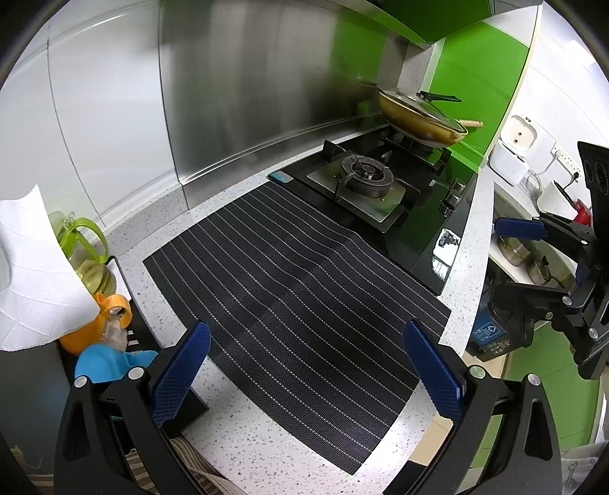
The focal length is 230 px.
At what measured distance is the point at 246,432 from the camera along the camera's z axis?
0.209 metres

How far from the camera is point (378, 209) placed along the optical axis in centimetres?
44.6

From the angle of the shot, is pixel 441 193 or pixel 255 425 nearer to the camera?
pixel 255 425

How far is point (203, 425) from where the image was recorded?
20.4 centimetres

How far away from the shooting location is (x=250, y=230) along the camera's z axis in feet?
1.269

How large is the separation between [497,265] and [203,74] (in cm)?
156.9

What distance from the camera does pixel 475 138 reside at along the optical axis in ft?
2.362

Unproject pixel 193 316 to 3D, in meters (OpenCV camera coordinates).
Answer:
(-0.153, 0.079, 0.284)

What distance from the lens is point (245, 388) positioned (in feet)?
0.794

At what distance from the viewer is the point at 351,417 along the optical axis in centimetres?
23.4

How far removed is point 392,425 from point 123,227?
1.619 ft

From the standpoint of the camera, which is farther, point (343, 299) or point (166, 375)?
point (343, 299)

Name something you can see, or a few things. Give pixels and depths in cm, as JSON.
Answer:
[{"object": "striped black mat", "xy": [296, 273], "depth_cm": 34.7}]

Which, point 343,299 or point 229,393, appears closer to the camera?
point 229,393

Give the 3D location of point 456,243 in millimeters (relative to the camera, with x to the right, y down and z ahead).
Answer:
(326, -32, 434)

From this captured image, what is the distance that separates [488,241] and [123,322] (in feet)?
2.530

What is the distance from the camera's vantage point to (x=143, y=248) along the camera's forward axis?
33.6cm

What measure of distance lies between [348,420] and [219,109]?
50.1 cm
